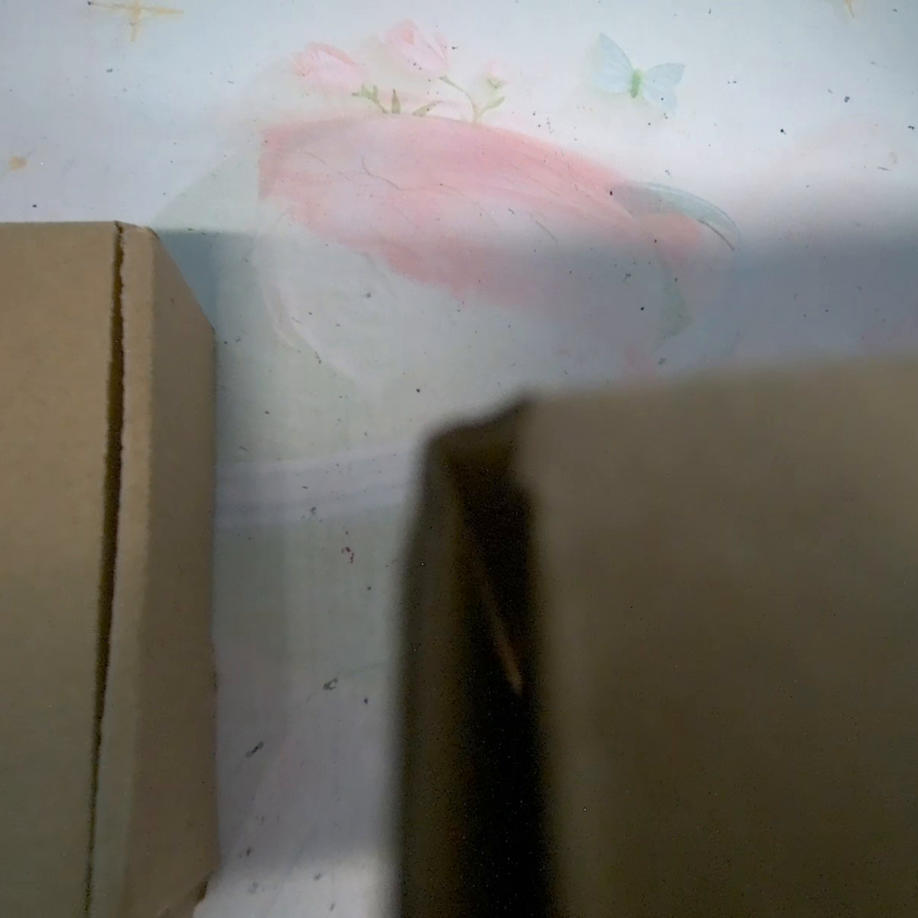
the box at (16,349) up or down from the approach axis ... up
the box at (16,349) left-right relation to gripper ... left
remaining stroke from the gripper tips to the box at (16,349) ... 53 millimeters
